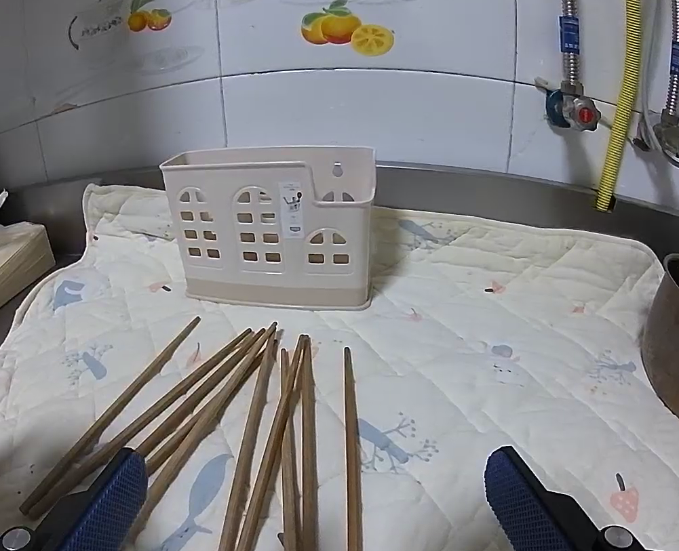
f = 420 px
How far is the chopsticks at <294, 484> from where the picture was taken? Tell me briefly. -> 22 cm.
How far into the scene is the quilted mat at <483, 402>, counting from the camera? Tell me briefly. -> 28 cm.
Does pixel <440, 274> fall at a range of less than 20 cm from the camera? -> no
